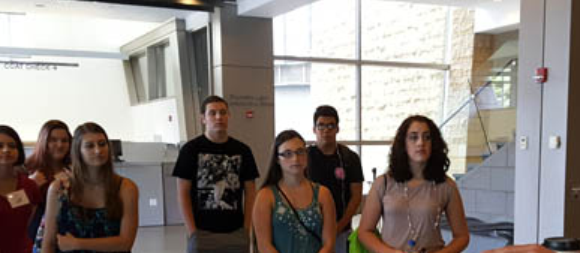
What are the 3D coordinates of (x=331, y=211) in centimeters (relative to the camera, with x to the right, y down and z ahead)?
(22, 45, 295)

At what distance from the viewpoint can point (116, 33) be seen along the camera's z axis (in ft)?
44.5

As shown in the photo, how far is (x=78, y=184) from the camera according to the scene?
9.49ft

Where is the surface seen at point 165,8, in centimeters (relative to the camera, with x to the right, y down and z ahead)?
(-206, -198, 990)

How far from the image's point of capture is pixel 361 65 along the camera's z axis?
481 inches

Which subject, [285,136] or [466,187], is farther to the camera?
[466,187]

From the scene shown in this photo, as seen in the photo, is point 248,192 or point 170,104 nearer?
point 248,192

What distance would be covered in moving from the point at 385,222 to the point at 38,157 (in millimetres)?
2151

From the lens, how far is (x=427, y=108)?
12.9m

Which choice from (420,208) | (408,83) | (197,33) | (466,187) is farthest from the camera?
(408,83)

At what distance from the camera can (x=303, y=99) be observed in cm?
1224

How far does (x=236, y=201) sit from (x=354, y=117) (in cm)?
868

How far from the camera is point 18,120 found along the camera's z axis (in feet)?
41.6

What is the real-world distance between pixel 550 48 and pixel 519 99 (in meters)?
0.58

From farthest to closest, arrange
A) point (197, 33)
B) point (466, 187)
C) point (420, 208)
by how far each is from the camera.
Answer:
point (197, 33) → point (466, 187) → point (420, 208)

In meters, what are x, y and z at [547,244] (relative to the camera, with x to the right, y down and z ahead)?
(0.63, 0.29, 1.30)

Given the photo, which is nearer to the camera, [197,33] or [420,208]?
[420,208]

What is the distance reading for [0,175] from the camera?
3.35 m

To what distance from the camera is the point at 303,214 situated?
2898mm

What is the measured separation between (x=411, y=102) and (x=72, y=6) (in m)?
7.15

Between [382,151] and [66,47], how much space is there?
24.0 feet

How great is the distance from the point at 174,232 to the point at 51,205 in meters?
6.70

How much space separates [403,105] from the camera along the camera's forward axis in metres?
12.8
